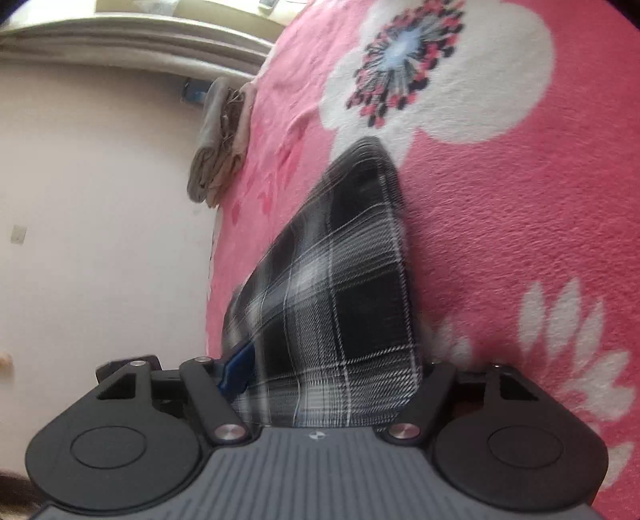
- The spot at column 113, row 194 or the spot at column 366, row 289: which one is farther away from the camera?
- the spot at column 113, row 194
- How far into the scene is the spot at column 161, row 291, counting from the camera?
- 1.179 metres
- What's the distance from my viewpoint to the spot at column 72, row 205?
- 0.988 metres
- Determine whether the spot at column 520, row 397 or the spot at column 319, row 168 is closer to the camera.
- the spot at column 520, row 397
- I want to know how far the spot at column 441, row 221 is from the camera.
- 0.125 metres
- How far would I have to move to get from the spot at column 319, row 168 to the spot at column 366, row 289 in a straight line?
- 0.166 metres
